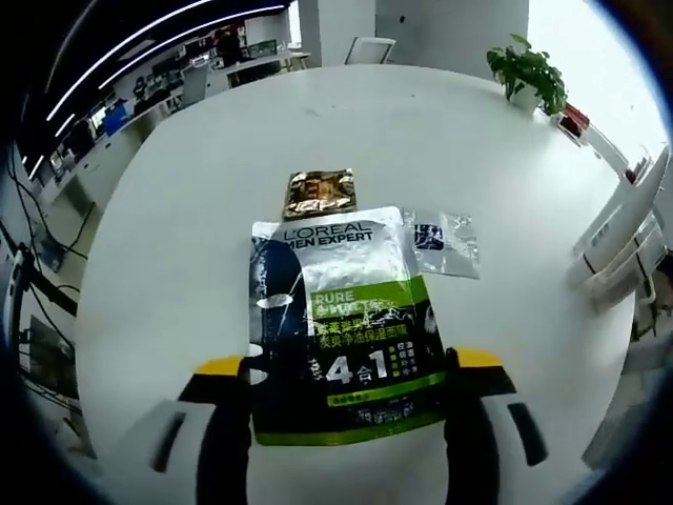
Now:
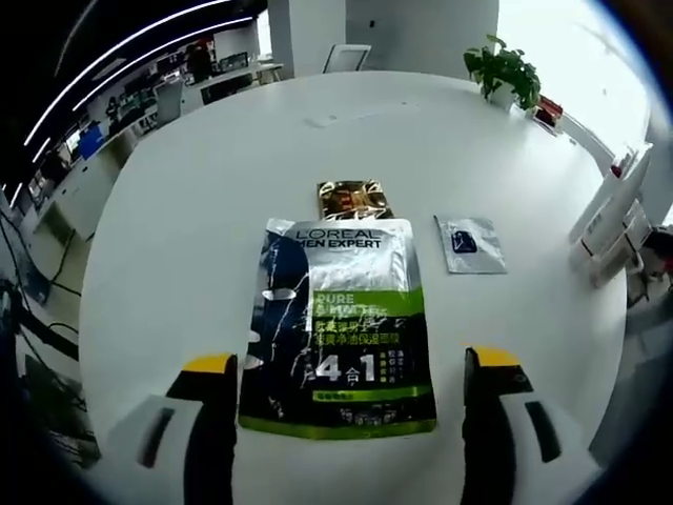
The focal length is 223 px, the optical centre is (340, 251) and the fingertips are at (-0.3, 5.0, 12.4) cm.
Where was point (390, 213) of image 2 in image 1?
[354, 201]
